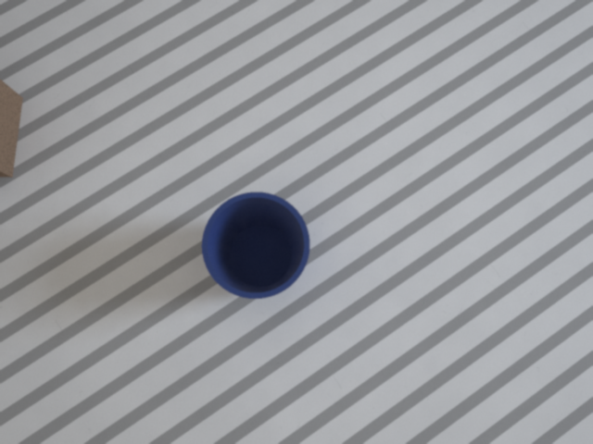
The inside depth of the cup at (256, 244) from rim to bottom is 7.1 cm.
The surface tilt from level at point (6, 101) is 90°.
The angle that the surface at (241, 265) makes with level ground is 0°.
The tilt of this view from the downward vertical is 10°.
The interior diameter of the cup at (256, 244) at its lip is 6.7 cm.
